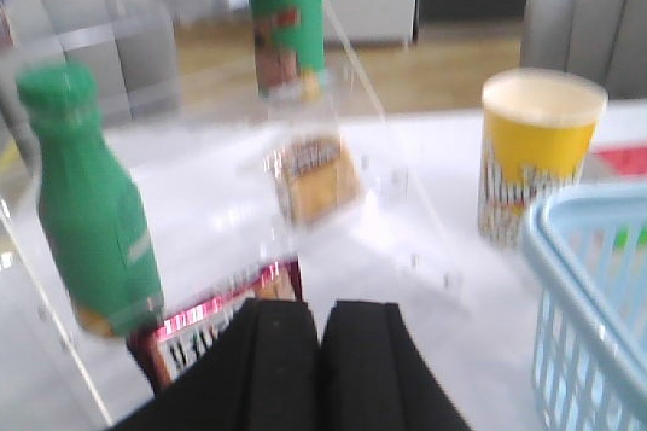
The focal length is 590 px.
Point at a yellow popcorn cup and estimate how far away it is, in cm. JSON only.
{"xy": [569, 102], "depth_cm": 60.5}
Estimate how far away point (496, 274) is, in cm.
63.5
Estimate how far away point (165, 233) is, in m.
0.708
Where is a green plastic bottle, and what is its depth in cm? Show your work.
Position in the image: (92, 210)
Edges: (43, 67), (131, 331)
Size in pixels = √((131 − 43)² + (331 − 67)²) = 278 px
Real size ≈ 18.9 cm
Distance = focal length × real size ÷ size in pixels = 590 × 18.9 ÷ 278 = 40.1 cm
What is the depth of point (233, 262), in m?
0.658
